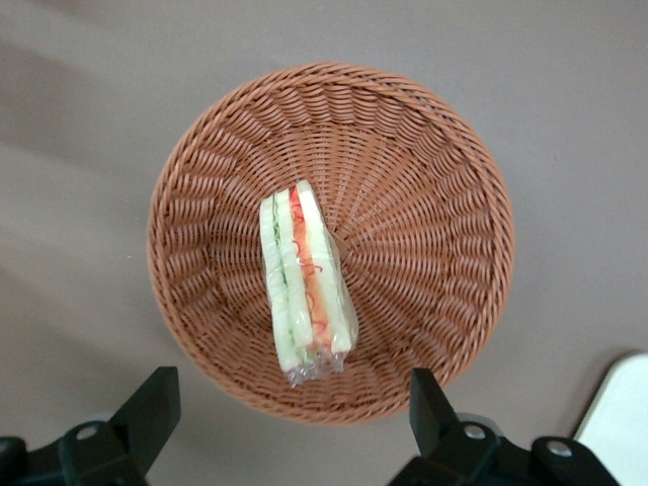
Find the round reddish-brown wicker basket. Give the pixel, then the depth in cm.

column 424, row 217, 34 centimetres

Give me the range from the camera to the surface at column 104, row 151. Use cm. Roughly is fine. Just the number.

36

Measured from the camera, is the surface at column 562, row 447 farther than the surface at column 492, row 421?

no

